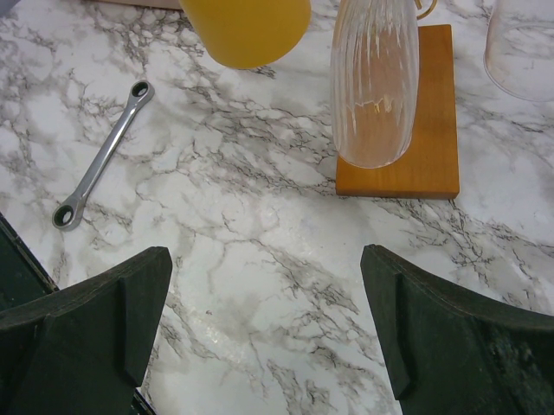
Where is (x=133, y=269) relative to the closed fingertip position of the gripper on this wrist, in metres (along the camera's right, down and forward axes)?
(-0.042, 0.000, -0.036)

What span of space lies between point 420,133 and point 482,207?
98mm

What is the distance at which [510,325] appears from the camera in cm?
6.1

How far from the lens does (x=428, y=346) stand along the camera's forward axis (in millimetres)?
87

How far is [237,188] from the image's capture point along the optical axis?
40.3 cm

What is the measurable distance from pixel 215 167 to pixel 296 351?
0.23 meters

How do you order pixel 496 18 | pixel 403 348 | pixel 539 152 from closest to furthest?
pixel 403 348
pixel 539 152
pixel 496 18

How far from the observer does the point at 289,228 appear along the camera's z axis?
1.223 feet

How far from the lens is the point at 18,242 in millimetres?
445

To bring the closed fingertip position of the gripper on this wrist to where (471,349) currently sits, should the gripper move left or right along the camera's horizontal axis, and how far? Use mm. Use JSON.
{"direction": "right", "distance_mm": 44}

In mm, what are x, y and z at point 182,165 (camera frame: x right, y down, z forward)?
(-123, -55, 430)

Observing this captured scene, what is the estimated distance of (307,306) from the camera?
0.34 meters

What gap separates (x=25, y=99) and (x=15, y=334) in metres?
0.62

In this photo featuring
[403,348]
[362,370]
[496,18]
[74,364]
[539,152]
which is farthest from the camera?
[496,18]

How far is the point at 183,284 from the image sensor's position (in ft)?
1.24

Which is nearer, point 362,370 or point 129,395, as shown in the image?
point 129,395

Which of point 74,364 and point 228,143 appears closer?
point 74,364

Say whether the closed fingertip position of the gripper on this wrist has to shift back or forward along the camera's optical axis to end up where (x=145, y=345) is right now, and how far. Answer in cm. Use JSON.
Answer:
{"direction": "back", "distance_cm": 2.8}

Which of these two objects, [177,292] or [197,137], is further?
[197,137]

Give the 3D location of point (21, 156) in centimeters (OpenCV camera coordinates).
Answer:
(-38.1, -7.9, 49.6)

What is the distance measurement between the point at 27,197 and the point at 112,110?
169mm

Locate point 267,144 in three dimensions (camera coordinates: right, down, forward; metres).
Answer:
(-0.015, -0.078, 0.414)

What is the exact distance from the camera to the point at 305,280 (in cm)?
35.1

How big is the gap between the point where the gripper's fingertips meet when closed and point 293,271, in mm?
214

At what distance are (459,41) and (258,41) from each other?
0.32 metres

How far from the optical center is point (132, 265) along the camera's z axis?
0.381 feet

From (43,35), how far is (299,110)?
19.49 inches
